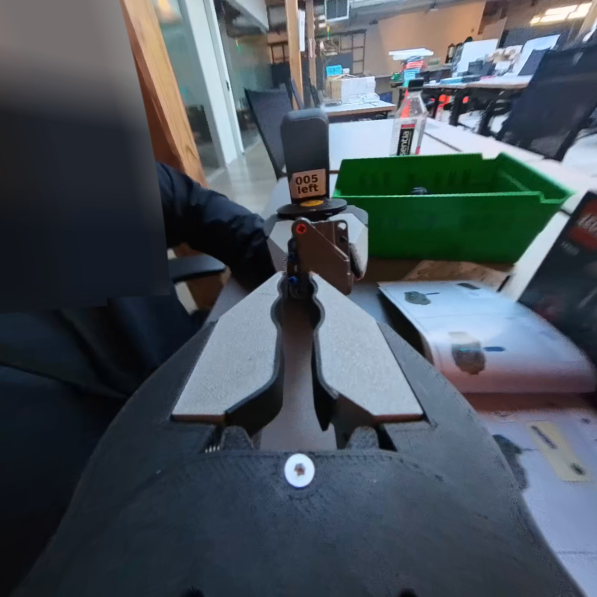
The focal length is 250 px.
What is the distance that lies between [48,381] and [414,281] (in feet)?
1.30

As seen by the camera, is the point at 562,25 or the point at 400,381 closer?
the point at 400,381

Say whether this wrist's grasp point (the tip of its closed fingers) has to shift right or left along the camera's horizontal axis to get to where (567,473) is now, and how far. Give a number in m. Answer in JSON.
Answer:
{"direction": "right", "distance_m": 0.189}

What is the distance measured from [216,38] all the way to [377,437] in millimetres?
5457

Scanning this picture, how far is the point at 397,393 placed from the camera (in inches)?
2.74

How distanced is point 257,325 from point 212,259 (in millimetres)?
547

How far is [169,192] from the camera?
363 millimetres

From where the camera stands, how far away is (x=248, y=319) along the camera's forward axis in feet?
0.32

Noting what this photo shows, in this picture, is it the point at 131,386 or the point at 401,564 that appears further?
the point at 131,386

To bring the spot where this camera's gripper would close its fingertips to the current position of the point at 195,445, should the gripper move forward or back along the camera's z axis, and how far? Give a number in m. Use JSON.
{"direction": "back", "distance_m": 0.095}

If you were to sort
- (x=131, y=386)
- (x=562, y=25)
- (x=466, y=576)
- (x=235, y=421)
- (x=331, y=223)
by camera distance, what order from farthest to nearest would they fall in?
(x=562, y=25), (x=131, y=386), (x=331, y=223), (x=235, y=421), (x=466, y=576)

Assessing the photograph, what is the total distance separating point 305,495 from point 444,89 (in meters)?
5.67

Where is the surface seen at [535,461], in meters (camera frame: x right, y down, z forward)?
(0.172, 0.118, 0.181)

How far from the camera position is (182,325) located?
367 millimetres

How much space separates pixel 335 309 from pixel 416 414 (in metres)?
0.05

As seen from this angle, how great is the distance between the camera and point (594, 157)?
9.900ft

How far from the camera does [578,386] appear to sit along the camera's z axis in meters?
0.20

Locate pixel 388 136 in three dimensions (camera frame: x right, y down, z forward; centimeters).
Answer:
(41.9, -75.0, 116.3)

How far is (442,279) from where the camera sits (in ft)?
1.12

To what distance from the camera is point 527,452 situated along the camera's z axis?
0.19m

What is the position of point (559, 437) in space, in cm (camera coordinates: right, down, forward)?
(19.9, 10.6, 19.1)

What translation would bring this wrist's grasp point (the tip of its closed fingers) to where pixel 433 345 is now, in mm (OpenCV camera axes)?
(115, 54, 59)

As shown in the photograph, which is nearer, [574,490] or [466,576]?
[466,576]

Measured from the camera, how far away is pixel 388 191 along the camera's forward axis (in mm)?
507

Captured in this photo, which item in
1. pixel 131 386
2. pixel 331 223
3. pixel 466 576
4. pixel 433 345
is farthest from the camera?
pixel 131 386

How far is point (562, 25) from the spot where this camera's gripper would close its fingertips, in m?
7.88

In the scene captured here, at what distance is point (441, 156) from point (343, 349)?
52.1cm
